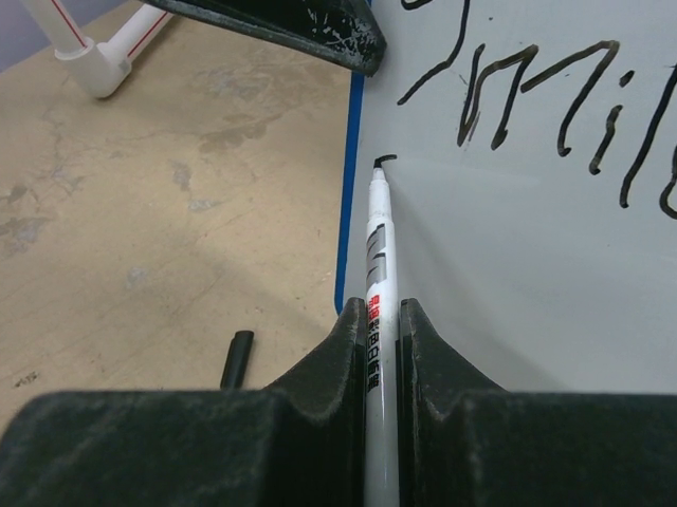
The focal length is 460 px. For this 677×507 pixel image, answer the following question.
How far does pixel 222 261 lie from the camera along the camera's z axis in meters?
0.332

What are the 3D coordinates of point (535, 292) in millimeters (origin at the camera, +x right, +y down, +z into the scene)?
(71, 14, 159)

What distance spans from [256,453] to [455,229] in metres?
0.147

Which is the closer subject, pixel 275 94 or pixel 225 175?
pixel 225 175

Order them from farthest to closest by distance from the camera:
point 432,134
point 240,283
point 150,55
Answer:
point 150,55 > point 240,283 > point 432,134

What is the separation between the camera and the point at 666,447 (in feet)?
0.104

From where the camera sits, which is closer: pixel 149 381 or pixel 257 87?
pixel 149 381

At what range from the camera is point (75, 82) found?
0.489 meters

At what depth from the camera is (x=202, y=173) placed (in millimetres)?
384

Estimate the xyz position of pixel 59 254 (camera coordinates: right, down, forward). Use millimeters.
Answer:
(-205, 1, 363)

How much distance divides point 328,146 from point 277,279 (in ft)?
0.412

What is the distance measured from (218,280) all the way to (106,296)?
7.9cm

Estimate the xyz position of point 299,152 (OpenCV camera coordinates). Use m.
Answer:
(-0.030, -0.082, 0.379)

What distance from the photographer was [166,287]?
32.9 centimetres

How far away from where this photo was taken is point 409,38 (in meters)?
0.149

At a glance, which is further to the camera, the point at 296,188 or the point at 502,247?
the point at 296,188

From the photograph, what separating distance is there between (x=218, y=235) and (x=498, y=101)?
25.1 cm

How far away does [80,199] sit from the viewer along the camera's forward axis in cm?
39.2

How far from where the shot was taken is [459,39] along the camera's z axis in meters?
0.137

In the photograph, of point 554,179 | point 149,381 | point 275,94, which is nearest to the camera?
point 554,179

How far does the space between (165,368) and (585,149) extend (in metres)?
0.266

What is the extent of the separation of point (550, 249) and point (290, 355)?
18.1 centimetres

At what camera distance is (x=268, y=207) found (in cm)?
35.2
